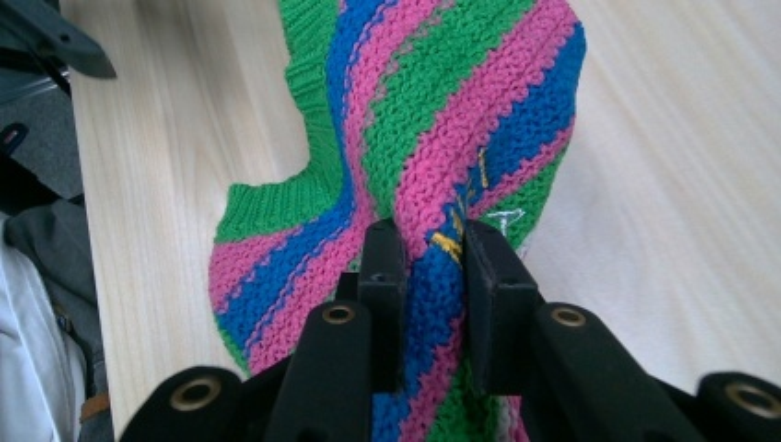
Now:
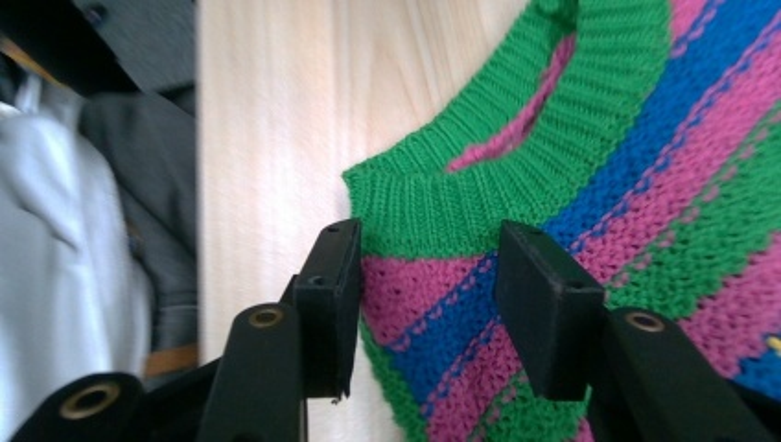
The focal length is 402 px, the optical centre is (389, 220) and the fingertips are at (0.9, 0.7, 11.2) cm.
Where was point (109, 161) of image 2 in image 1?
[33, 260]
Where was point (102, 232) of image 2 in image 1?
[34, 318]
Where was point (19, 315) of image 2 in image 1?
out of view
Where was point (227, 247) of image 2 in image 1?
[118, 309]
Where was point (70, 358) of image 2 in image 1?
[19, 417]
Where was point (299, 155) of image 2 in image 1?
[155, 231]
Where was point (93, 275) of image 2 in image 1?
[29, 351]
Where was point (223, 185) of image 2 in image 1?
[109, 259]
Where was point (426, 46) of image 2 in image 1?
[226, 145]
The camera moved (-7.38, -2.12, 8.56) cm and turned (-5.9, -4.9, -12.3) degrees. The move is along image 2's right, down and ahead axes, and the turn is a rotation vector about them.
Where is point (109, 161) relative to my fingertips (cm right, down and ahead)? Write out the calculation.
In image 1: (33, 260)
Lens distortion: small, but the point shifts too little to triangulate reliably
Depth ~ 25.0 cm
Right of the camera ~ -17.6 cm
Down from the camera ~ -3.7 cm
Offset = (right, down, depth) - fingertips = (-17.6, -3.7, 25.0) - (0.9, 0.7, 11.2) = (-18.5, -4.4, 13.8) cm
Between the fingers? no
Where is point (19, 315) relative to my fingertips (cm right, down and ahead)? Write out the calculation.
In image 1: out of view, so can't triangulate
Depth ~ 18.2 cm
Right of the camera ~ -16.9 cm
Down from the camera ~ 4.4 cm
Offset = (right, down, depth) - fingertips = (-16.9, 4.4, 18.2) - (0.9, 0.7, 11.2) = (-17.8, 3.7, 7.0) cm
Between the fingers? no
